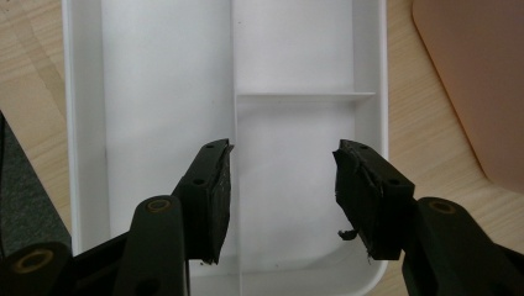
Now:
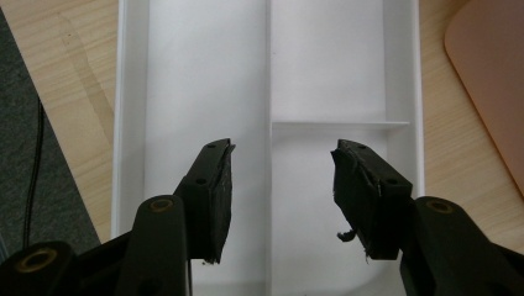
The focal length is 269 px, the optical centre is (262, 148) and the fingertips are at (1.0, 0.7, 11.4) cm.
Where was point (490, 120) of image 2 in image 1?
[452, 90]
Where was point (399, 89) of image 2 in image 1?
[366, 59]
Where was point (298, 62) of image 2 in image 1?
[264, 31]
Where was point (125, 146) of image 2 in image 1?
[80, 131]
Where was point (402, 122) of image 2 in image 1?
[369, 93]
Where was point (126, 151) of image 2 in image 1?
[82, 136]
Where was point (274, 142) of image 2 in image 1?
[241, 116]
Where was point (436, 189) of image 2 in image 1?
[401, 159]
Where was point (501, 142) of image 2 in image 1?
[462, 111]
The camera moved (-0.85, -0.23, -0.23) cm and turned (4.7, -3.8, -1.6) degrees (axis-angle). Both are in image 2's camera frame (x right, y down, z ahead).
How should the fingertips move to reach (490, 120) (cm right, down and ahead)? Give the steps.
Match in image 1: (452, 90)
Lens distortion: small
Corrected for the turn = (452, 90) rotated by (-4.7, 3.8, 1.6) degrees = (479, 116)
Parallax in x = 479 − 490 = -11 px
Pixels from centre = 479 − 262 = 217 px
Depth = (focal length × move right − pixels from centre × move ahead) / parallax = (269 × (-0.85) − 217 × (-0.23)) / (-11) = (-228.65 − (-49.91)) / (-11) = -178.74 / (-11) = 16.2 cm
Right of the camera ≈ 13.9 cm
Down from the camera ≈ -1.7 cm
Offset = (right, down, depth) − fingertips = (13.9, -1.7, 16.2) − (1.0, 0.7, 11.4) = (12.9, -2.4, 4.8) cm
Between the fingers? no
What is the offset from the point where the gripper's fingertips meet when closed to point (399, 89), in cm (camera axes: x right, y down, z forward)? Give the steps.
Match in image 1: (366, 59)
Lens distortion: small, but there's too little parallax to triangulate reliably
Estimated depth ≈ 15.4 cm
Right of the camera = (x − centre x) × depth / focal length = (399 − 262) × 15.4 / 269 = 7.8 cm
Down from the camera = (y − centre y) × depth / focal length = (89 − 148) × 15.4 / 269 = -3.4 cm
Offset = (right, down, depth) − fingertips = (7.8, -3.4, 15.4) − (1.0, 0.7, 11.4) = (6.8, -4.1, 4.0) cm
Between the fingers? no
